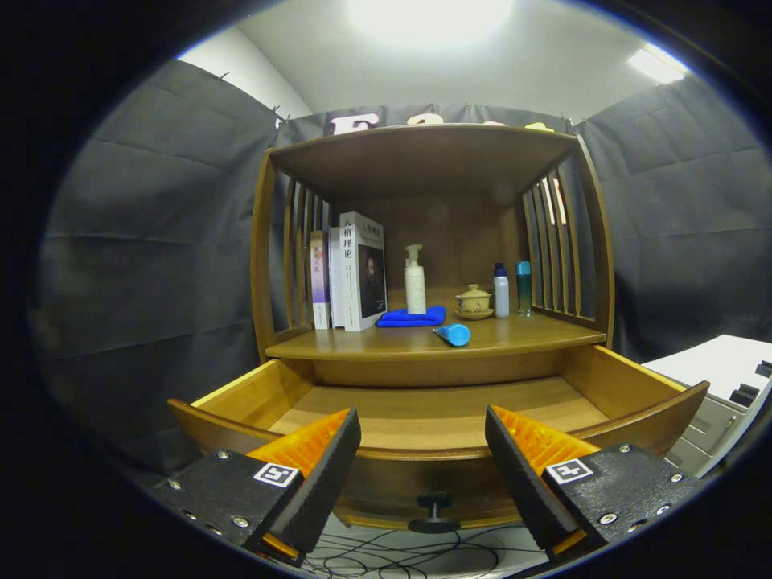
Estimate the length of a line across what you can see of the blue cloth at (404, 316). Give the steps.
Actual size: about 13.8 cm
Endpoints: (380, 318), (445, 315)
Size in the image = sqrt((445 - 380)^2 + (318 - 315)^2) = 65 px
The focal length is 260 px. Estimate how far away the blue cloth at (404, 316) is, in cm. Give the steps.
Distance from the camera = focal length * actual size / size in the image = 260 * 13.8 / 65 = 55.2 cm
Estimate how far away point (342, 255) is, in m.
0.506
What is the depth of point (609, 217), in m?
1.010
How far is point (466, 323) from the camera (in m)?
0.540
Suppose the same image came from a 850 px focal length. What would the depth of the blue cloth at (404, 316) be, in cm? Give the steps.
Distance from the camera = focal length * actual size / size in the image = 850 * 13.8 / 65 = 180.5 cm
